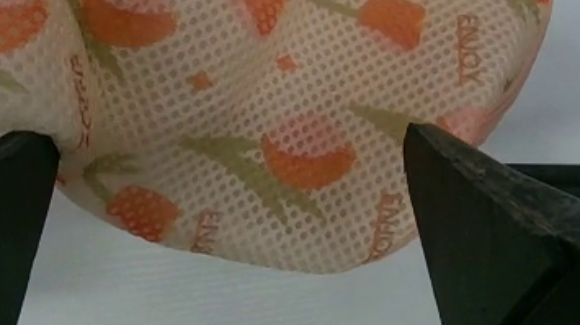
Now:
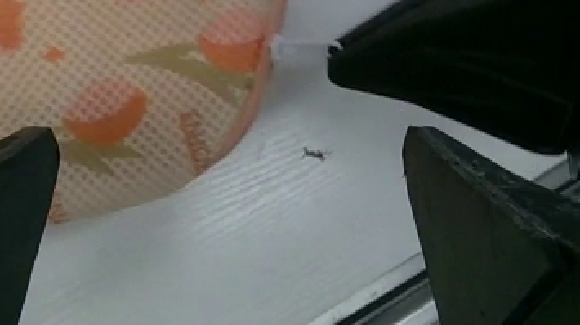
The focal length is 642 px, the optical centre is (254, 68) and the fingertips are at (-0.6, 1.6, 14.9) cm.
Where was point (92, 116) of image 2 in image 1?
[291, 149]
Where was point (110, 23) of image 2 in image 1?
[351, 61]
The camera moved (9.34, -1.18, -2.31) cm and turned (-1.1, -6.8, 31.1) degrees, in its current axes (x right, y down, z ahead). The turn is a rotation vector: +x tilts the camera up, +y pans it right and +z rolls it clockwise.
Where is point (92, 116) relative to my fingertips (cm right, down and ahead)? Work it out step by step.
In image 1: (291, 149)
Lens distortion: small
With the camera's turn undone = (291, 149) rotated by (1.1, 6.8, -31.1) degrees = (399, 87)
Parallax in x = 399 - 92 = 307 px
Pixels from centre = 399 - 254 = 145 px
Depth = (focal length · move right - pixels from centre · move ahead) / parallax = (642 · 9.34 - 145 · (-2.31)) / 307 = (5996.28 - (-334.95)) / 307 = 6331.23 / 307 = 20.6 cm
Right of the camera = (x - centre x) · depth / focal length = (92 - 254) · 20.6 / 642 = -5.2 cm
Down from the camera = (y - centre y) · depth / focal length = (116 - 68) · 20.6 / 642 = 1.5 cm
From the fingertips = (right, down, depth) - fingertips = (-5.2, 1.5, 20.6) - (-0.6, 1.6, 14.9) = (-4.6, -0.1, 5.7) cm
Between the fingers? no
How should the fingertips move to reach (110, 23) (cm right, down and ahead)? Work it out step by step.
In image 1: (351, 61)
Lens distortion: small
With the camera's turn undone = (351, 61) rotated by (1.1, 6.8, -31.1) degrees = (406, -22)
Parallax in x = 406 - 110 = 296 px
Pixels from centre = 406 - 254 = 152 px
Depth = (focal length · move right - pixels from centre · move ahead) / parallax = (642 · 9.34 - 152 · (-2.31)) / 296 = (5996.28 - (-351.12)) / 296 = 6347.4 / 296 = 21.4 cm
Right of the camera = (x - centre x) · depth / focal length = (110 - 254) · 21.4 / 642 = -4.8 cm
Down from the camera = (y - centre y) · depth / focal length = (23 - 68) · 21.4 / 642 = -1.5 cm
From the fingertips = (right, down, depth) - fingertips = (-4.8, -1.5, 21.4) - (-0.6, 1.6, 14.9) = (-4.2, -3.1, 6.5) cm
Between the fingers? no
